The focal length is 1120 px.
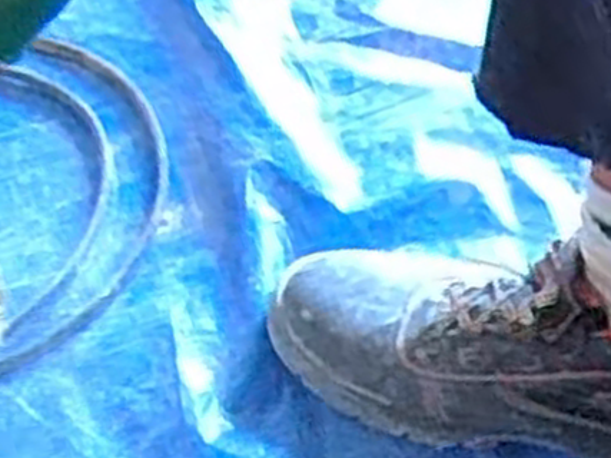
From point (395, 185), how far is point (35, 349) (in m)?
0.251

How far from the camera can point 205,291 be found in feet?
2.265

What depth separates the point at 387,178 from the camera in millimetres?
736

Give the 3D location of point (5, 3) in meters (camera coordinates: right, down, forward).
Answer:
(-0.090, -0.067, 0.336)

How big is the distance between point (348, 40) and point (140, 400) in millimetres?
334

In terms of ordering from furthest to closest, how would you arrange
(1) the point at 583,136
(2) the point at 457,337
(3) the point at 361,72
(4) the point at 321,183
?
1. (3) the point at 361,72
2. (4) the point at 321,183
3. (2) the point at 457,337
4. (1) the point at 583,136

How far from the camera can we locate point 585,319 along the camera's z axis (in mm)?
534

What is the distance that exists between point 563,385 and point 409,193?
201 mm

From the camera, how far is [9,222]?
722 millimetres

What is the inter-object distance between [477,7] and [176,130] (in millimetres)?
265

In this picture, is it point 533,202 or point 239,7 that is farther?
point 239,7

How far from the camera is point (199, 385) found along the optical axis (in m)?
0.641

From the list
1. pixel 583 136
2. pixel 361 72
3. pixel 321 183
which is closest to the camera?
pixel 583 136

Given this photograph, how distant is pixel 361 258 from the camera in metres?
0.655

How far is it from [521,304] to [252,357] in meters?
0.168

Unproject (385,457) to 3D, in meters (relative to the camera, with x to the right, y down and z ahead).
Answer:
(0.045, 0.129, 0.631)

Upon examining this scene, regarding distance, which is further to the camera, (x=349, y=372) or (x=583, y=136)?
(x=349, y=372)

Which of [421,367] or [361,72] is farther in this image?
[361,72]

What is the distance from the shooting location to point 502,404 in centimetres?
59.0

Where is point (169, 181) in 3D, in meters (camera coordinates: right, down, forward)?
(-0.091, -0.032, 0.751)

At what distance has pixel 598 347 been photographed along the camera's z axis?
54.1 cm

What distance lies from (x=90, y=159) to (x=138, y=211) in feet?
0.209

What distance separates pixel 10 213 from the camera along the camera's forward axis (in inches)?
28.63
